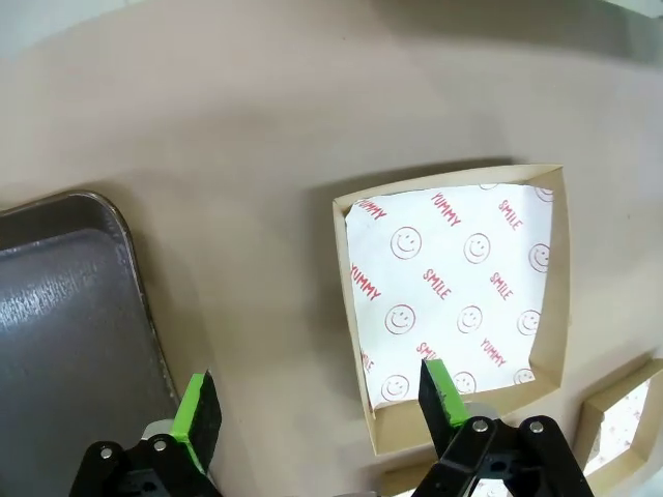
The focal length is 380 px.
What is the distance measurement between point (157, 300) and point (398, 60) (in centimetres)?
18.7

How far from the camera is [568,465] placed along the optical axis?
0.222 ft

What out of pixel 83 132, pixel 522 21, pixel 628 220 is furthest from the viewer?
pixel 628 220

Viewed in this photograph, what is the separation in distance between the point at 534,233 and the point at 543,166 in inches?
1.70

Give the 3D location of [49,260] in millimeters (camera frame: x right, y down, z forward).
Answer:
(-157, 3, 173)

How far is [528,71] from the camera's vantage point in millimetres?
195

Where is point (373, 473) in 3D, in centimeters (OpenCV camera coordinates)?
(3.4, 15.3, 23.3)

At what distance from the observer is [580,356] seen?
0.24m

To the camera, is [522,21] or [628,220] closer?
[522,21]

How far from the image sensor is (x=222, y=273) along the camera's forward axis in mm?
193

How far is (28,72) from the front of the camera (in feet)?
0.50

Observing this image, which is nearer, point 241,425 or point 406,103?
point 406,103

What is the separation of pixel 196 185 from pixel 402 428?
18.0cm

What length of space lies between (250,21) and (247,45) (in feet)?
0.05

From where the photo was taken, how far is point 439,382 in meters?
0.12

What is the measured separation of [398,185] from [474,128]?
6.4 cm

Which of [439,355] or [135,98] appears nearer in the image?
[135,98]

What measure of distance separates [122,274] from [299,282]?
3.80 inches

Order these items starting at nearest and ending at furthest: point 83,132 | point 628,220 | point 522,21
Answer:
1. point 83,132
2. point 522,21
3. point 628,220

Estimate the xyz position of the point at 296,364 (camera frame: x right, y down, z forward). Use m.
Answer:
(-0.016, 0.062, 0.208)

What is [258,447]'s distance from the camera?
8.51 inches

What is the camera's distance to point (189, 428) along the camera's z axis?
0.10 meters

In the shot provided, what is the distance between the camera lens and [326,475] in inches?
8.96
